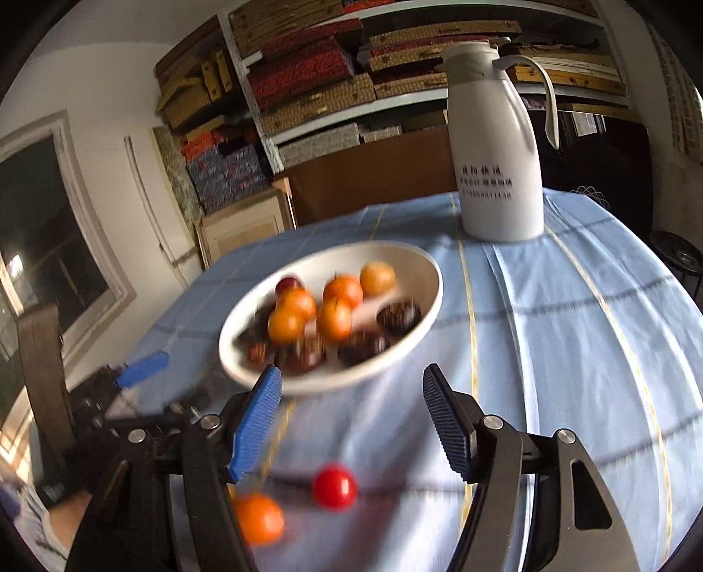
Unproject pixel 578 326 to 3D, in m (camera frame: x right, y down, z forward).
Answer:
(0.208, 0.025, 0.185)

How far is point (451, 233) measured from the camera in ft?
1.332

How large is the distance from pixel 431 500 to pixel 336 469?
63 mm

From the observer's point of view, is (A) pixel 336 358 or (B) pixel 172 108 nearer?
(A) pixel 336 358

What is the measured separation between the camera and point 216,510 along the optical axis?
0.131ft

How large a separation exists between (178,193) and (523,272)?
1684 mm

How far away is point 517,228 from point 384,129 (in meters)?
0.961

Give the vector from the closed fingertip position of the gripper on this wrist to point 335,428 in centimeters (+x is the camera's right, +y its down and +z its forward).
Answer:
(-1.5, 6.4, 6.5)

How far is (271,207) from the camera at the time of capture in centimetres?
119.9

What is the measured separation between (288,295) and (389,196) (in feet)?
3.176

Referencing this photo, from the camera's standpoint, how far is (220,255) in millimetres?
1368

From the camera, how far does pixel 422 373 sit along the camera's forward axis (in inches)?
8.43

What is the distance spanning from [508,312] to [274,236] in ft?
1.978

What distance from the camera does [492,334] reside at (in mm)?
220

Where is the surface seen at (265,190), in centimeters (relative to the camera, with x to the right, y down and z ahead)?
(-42.8, -52.9, 119.7)

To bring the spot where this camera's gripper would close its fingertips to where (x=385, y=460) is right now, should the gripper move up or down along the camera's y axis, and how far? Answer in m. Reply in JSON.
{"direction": "down", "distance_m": 0.073}

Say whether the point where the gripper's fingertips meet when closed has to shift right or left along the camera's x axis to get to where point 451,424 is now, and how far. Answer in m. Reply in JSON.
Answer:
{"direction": "right", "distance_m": 0.032}

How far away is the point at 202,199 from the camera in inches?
54.97

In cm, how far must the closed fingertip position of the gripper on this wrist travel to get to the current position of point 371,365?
6.1

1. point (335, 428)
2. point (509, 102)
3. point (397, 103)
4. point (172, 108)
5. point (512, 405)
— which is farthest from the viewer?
point (172, 108)

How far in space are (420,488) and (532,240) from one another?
35.3cm

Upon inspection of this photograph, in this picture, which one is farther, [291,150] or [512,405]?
[291,150]

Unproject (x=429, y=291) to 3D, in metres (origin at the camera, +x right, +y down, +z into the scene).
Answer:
(0.075, -0.007, 0.262)

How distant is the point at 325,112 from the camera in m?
0.960

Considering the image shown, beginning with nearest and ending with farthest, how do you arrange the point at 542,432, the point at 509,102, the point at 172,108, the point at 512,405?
the point at 542,432, the point at 512,405, the point at 509,102, the point at 172,108

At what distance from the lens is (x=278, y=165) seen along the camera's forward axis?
3.847 feet

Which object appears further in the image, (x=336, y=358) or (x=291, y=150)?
(x=291, y=150)
